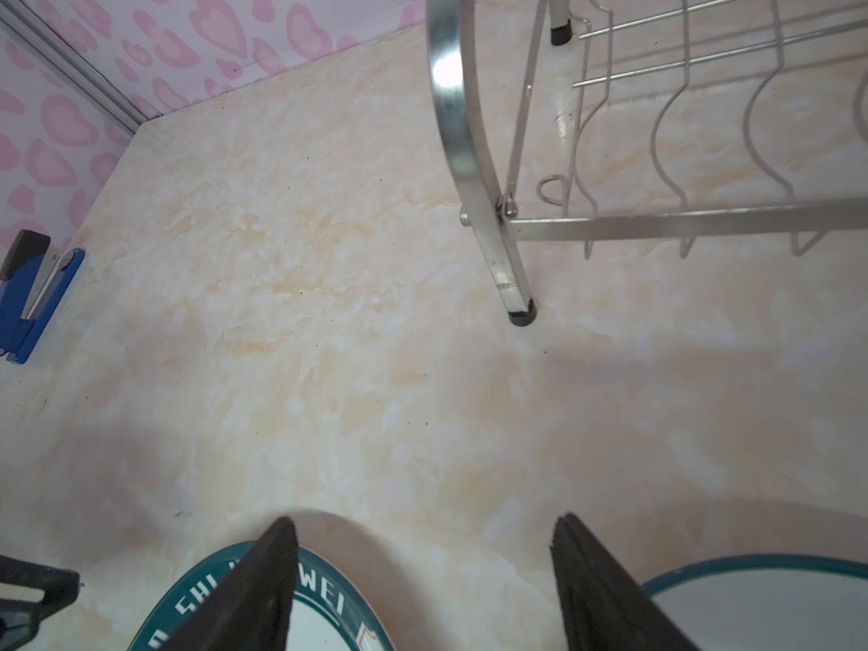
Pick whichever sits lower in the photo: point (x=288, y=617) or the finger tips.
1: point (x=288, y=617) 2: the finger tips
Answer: 1
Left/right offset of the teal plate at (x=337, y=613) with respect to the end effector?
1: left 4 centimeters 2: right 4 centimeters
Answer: 1
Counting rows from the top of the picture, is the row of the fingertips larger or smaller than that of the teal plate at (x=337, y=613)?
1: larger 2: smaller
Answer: 2
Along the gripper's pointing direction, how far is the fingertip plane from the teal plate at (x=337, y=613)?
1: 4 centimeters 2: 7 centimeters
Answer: 1
